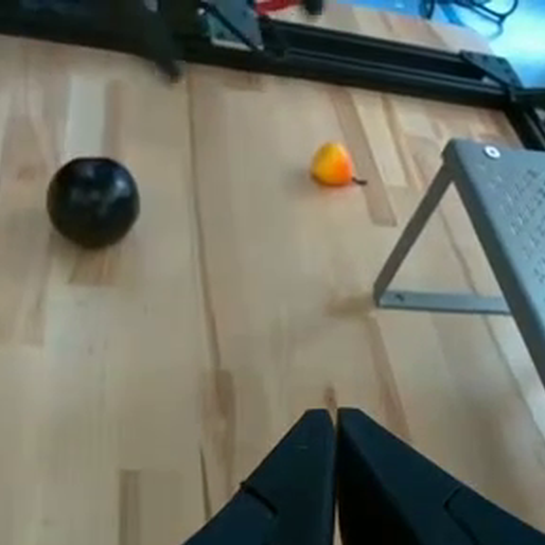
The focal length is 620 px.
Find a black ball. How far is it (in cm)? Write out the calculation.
Position in the image: (91, 190)
Opposite edges: (48, 202), (139, 202)
Apparent size = 139 - 48 = 91 px
True size ≈ 5.6 cm
Distance from the camera = focal length · true size / apparent size = 620 · 5.6 / 91 = 38.2 cm
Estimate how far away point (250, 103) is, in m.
0.562
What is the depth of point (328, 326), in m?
0.423
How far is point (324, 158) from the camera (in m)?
0.502
